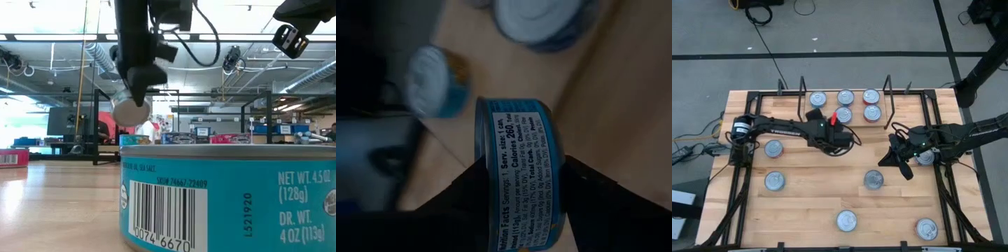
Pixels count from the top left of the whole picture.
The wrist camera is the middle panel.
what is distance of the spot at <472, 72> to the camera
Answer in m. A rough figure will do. It's about 0.26m away.
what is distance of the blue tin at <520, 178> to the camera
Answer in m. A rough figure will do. It's about 0.09m away.
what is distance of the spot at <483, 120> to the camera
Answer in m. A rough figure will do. It's about 0.10m away.
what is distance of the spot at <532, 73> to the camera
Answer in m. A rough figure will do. It's about 0.21m away.
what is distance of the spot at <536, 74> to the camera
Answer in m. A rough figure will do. It's about 0.21m away.
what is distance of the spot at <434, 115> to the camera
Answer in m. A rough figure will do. It's about 0.27m away.
